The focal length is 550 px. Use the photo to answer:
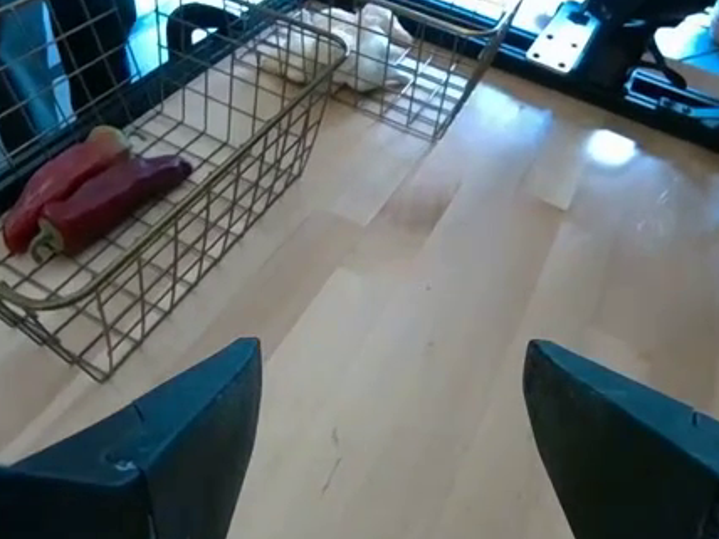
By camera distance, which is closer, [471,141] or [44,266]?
[44,266]

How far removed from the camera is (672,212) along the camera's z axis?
20.25 inches

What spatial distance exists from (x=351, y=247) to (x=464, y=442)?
17.1cm

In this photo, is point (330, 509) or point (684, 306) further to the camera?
point (684, 306)

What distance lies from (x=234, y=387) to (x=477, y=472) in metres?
0.28

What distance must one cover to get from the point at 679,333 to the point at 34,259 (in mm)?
482

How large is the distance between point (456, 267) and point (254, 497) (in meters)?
0.23

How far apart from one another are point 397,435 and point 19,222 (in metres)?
0.30

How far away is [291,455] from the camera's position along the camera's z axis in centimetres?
32.4

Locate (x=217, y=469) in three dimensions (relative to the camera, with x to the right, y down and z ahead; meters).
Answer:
(-0.022, 0.031, 0.083)

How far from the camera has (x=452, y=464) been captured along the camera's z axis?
334mm

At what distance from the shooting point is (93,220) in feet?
1.26

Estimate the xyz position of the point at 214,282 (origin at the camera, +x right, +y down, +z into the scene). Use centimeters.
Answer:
(-10.7, 1.0, 39.6)

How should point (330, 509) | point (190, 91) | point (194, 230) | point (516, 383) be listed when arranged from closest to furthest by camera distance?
point (330, 509) < point (516, 383) < point (194, 230) < point (190, 91)

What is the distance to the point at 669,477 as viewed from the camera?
0.07 meters

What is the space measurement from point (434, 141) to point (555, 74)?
0.19m

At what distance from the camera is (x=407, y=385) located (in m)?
0.36

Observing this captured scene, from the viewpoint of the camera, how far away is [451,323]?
40.1 centimetres

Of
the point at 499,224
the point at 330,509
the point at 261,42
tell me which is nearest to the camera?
the point at 330,509

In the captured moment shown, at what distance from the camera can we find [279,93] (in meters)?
0.55

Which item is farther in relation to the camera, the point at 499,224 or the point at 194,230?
the point at 499,224

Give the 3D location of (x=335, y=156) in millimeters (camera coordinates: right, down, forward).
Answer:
(-23, -103, 502)

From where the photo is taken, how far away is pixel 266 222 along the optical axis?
439 mm
